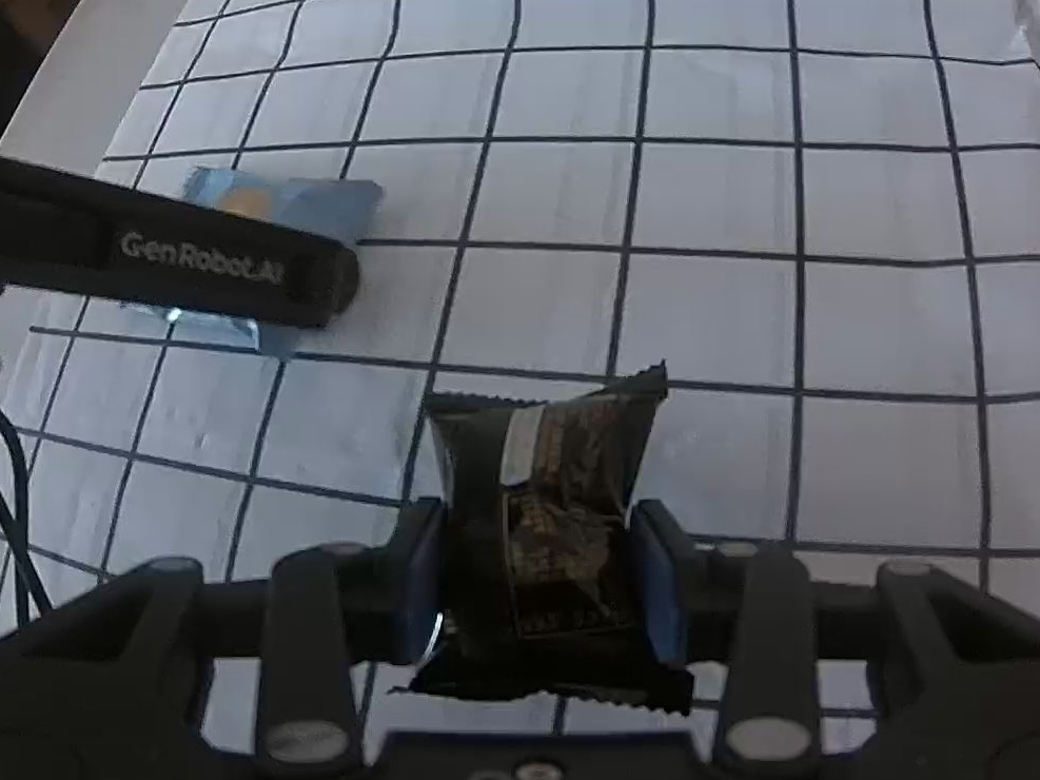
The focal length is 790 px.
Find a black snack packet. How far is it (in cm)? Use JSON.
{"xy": [537, 572], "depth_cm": 12.3}
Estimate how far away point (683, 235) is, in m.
0.21
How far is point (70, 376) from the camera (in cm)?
24.2
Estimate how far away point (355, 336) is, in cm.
22.3
